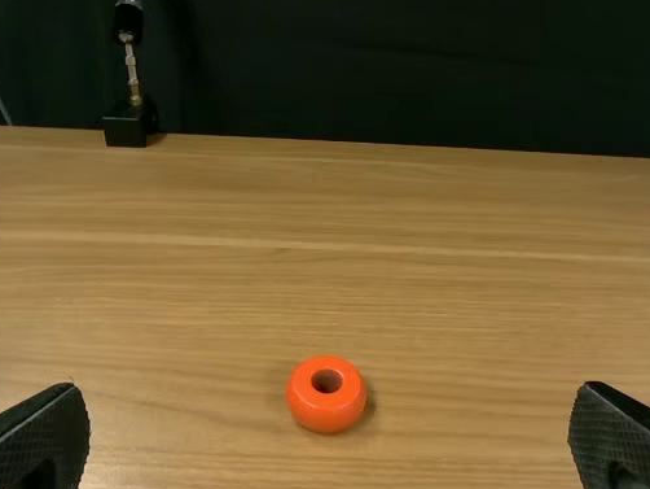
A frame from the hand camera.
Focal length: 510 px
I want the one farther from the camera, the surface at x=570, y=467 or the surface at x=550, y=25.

The surface at x=550, y=25

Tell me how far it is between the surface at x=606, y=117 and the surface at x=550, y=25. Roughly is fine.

About 154 mm

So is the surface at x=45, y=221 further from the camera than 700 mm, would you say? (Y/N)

N

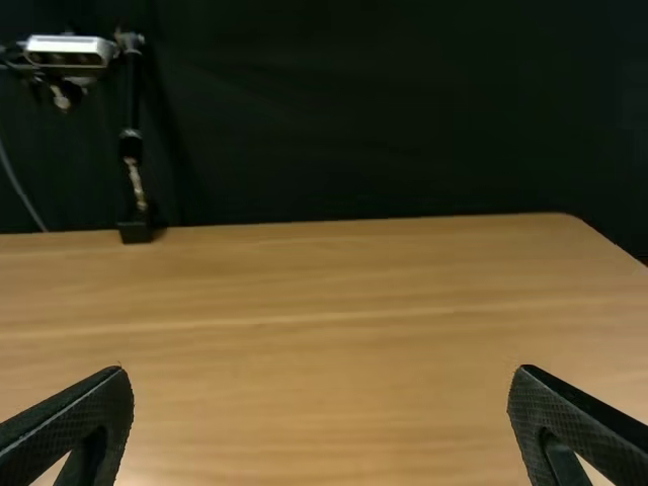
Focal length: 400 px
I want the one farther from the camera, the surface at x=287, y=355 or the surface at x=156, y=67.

The surface at x=156, y=67

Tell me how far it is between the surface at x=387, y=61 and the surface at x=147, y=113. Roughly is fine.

About 395 mm

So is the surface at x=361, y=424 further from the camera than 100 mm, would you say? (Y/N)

Y

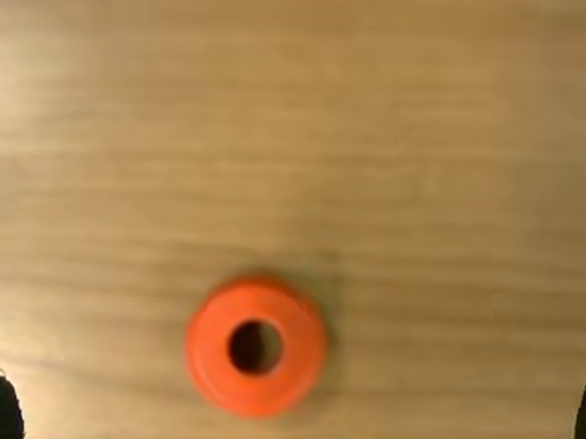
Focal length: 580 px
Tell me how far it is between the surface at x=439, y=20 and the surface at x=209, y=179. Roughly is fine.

About 106 mm

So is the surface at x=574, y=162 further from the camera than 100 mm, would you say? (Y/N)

Y

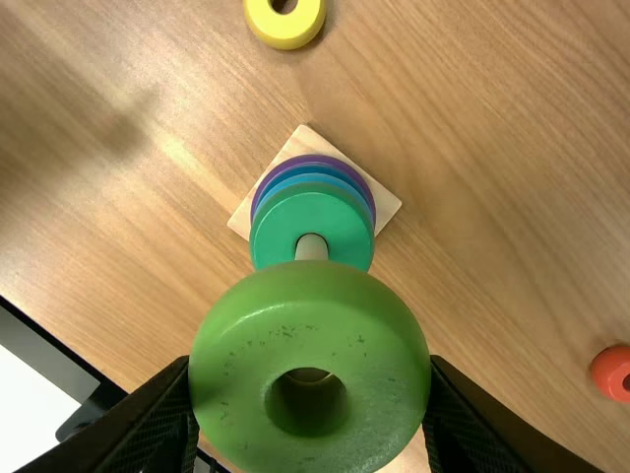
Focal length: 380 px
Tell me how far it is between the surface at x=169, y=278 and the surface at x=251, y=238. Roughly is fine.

About 137 mm

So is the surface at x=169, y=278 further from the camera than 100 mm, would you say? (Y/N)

Y

